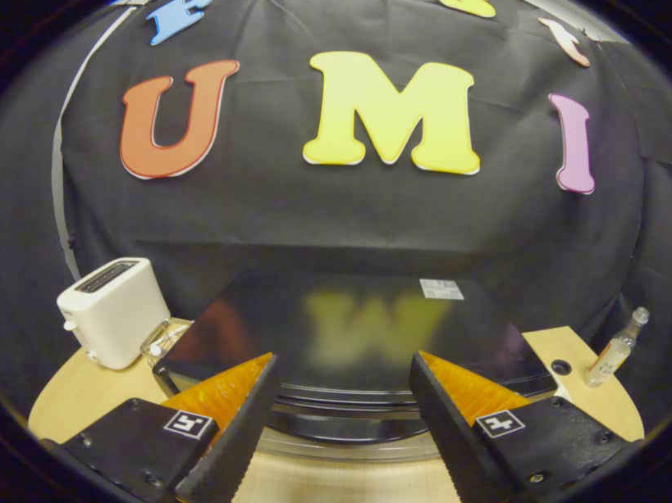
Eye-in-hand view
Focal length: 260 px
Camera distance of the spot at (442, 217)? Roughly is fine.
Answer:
0.50 metres
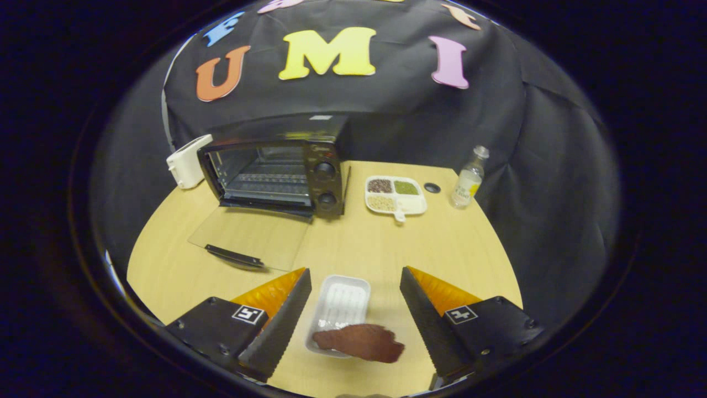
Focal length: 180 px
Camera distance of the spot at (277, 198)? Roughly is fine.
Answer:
0.39 metres
